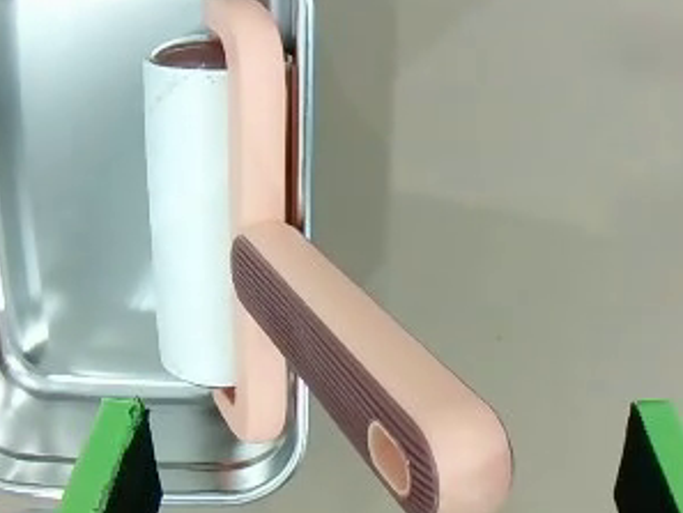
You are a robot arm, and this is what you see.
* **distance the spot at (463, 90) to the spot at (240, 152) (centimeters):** 9
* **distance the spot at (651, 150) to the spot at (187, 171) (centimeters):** 16
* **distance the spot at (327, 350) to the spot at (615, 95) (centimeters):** 16
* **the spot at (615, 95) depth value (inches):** 11
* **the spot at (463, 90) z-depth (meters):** 0.27
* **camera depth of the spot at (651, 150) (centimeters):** 28
